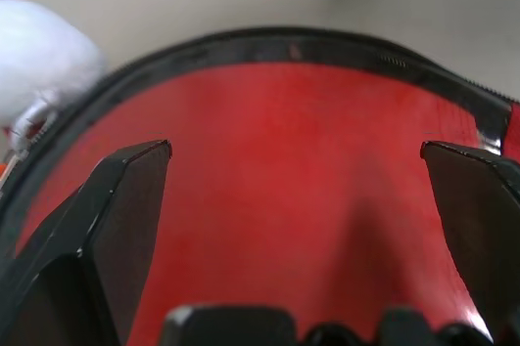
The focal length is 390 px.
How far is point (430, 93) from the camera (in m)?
0.14
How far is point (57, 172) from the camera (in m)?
0.15
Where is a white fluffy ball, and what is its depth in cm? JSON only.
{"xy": [17, 52], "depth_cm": 15.2}
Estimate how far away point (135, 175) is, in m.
0.08
